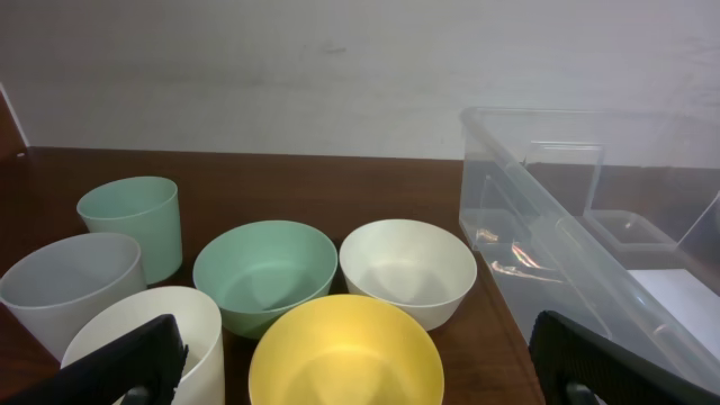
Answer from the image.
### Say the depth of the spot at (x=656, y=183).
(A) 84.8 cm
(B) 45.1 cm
(B)

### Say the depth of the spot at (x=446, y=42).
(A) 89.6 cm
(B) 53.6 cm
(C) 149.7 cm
(B)

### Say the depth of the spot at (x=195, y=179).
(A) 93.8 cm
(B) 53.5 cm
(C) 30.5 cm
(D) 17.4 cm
(B)

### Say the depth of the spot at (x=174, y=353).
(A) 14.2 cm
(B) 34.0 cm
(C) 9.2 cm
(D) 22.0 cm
(C)

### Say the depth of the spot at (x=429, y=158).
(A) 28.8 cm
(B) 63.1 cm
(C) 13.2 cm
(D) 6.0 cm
(B)

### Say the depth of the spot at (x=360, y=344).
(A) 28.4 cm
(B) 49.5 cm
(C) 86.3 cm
(A)

